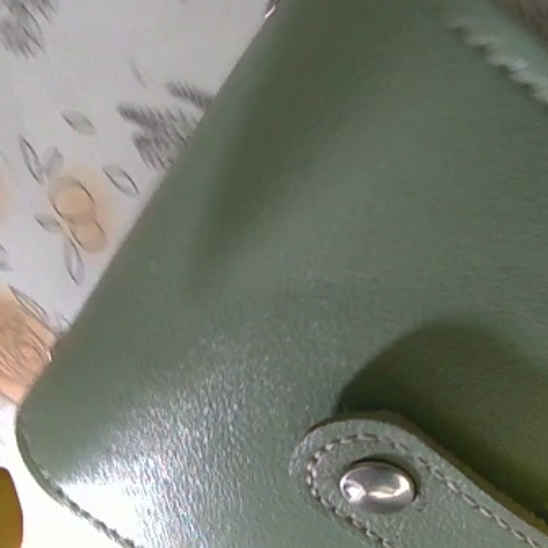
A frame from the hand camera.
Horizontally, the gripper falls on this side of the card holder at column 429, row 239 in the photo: left
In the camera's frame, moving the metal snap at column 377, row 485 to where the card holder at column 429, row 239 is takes 0.00 m to the right, 0.03 m up and 0.01 m back.
